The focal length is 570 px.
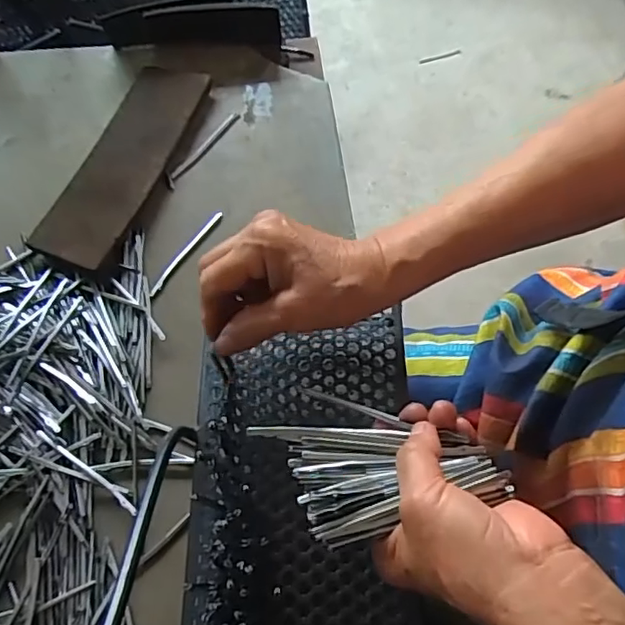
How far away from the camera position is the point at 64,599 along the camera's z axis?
415mm

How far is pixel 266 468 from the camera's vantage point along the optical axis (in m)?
0.388

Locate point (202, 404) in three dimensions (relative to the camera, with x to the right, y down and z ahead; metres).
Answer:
(-0.077, 0.064, 0.403)

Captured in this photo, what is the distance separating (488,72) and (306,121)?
2.929ft

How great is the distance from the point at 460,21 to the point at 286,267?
4.298 ft

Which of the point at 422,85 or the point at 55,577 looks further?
the point at 422,85

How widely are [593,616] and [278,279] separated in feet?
0.745

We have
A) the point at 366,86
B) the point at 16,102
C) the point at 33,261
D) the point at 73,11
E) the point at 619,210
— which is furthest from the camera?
the point at 366,86

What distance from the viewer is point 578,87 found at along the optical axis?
128.2 centimetres

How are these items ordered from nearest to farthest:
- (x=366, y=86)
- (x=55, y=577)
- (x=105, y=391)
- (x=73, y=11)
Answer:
(x=55, y=577) < (x=105, y=391) < (x=73, y=11) < (x=366, y=86)

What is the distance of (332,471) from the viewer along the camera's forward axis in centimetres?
32.0

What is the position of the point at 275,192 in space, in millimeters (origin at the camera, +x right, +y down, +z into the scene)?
(-37, -121, 576)

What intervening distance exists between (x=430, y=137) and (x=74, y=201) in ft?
2.914

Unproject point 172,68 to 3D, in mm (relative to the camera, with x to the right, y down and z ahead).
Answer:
(-154, -268, 631)

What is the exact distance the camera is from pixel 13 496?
45.8 cm

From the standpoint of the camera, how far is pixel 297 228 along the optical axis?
343mm

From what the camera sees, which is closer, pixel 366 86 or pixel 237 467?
pixel 237 467

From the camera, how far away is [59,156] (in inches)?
23.90

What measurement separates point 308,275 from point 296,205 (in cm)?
25.1

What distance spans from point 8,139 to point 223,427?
42.7cm

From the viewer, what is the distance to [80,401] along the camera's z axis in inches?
18.53

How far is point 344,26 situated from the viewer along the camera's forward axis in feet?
4.603

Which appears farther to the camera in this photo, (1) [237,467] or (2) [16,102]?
(2) [16,102]
